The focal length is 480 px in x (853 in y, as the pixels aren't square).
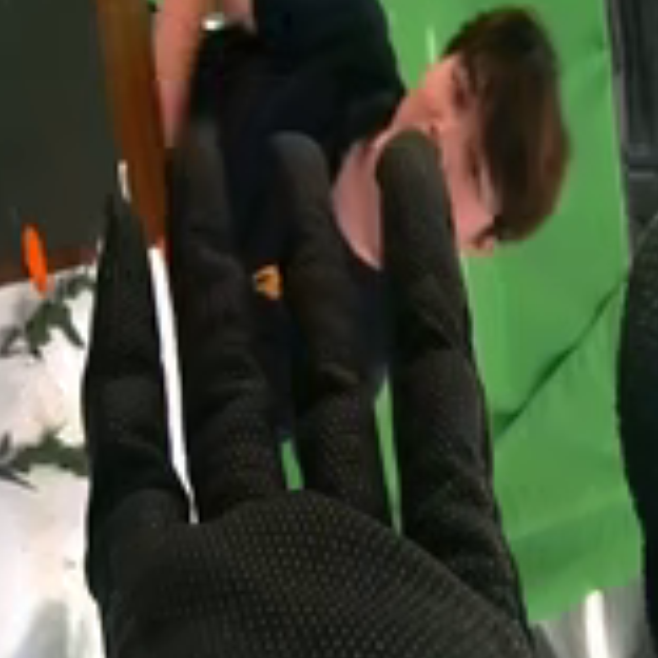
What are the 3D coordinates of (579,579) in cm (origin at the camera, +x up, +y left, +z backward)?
(-47.3, -83.9, -168.8)

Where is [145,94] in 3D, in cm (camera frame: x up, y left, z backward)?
(12.4, 17.4, -43.2)

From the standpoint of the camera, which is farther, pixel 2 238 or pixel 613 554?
pixel 613 554

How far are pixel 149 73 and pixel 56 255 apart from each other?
0.772ft

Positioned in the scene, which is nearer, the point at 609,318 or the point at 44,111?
the point at 44,111

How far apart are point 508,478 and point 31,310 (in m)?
1.569

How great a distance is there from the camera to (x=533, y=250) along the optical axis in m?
1.536

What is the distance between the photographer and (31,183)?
0.238 metres

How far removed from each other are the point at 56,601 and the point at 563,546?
172.7 cm

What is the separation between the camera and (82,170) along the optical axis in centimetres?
29.4

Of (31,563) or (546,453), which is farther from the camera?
(546,453)

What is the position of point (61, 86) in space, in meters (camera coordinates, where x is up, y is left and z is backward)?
(0.085, 0.167, -0.280)

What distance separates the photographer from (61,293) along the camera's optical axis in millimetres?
256

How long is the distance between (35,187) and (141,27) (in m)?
0.243

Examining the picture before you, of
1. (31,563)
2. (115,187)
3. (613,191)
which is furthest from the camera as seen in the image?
(613,191)

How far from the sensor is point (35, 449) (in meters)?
0.220

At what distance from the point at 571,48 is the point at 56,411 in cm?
152.9

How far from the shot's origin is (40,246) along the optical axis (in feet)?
0.787

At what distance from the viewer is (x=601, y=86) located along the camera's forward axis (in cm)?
145.4

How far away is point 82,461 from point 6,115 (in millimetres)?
110

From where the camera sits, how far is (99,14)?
0.350 meters

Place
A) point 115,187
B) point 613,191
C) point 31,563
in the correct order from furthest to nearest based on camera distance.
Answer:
point 613,191 > point 115,187 > point 31,563

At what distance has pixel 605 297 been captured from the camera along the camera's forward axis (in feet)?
5.197
